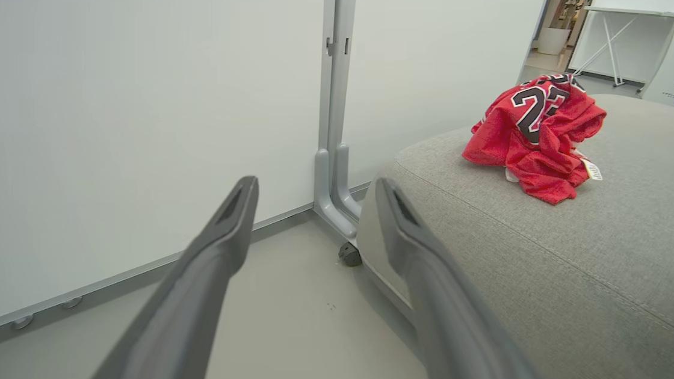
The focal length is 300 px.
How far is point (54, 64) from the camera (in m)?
0.394
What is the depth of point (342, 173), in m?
0.806
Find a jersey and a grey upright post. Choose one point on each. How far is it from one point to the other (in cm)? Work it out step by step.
Jersey: at (536, 139), depth ~ 38.2 cm
Grey upright post: at (334, 84), depth ~ 68.9 cm
Offset across the image ~ 28.7 cm
Depth offset = 68.9 - 38.2 = 30.7 cm
Total distance = sqrt(offset across the image**2 + depth offset**2) = sqrt(28.7**2 + 30.7**2) = 42.0 cm
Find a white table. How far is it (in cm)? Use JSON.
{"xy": [627, 15], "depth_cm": 263.6}
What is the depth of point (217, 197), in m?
0.632
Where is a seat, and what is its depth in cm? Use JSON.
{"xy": [524, 264], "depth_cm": 33.9}
